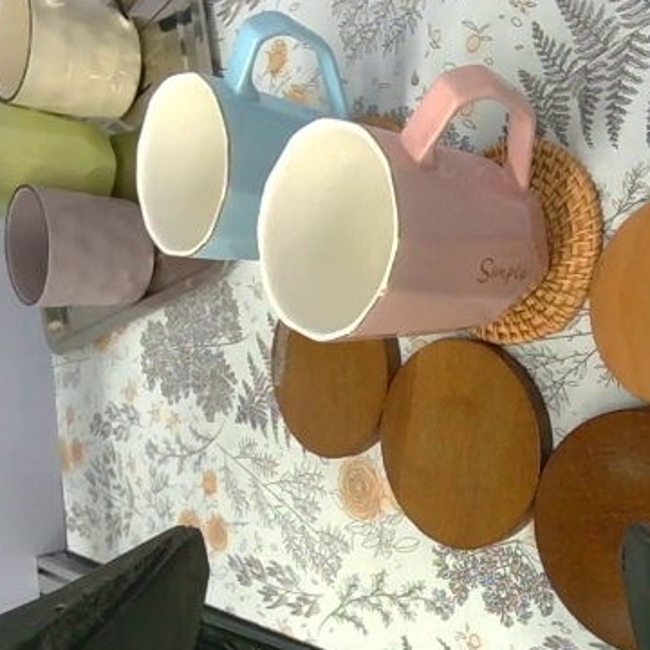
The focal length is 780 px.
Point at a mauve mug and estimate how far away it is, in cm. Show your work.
Location: (76, 239)
Edge pixels: (81, 194), (81, 304)
Span in the image = 304 - 194 = 110 px
Physical span ≈ 8.1 cm
Depth = focal length × physical span / span in the image = 780 × 8.1 / 110 = 57.4 cm
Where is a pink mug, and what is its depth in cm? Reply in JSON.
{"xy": [401, 239], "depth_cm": 27.1}
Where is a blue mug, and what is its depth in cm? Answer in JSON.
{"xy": [221, 129], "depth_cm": 35.8}
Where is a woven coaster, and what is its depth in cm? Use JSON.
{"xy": [540, 315], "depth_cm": 36.6}
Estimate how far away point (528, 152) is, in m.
0.304
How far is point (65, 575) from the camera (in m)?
0.816
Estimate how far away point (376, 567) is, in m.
0.475
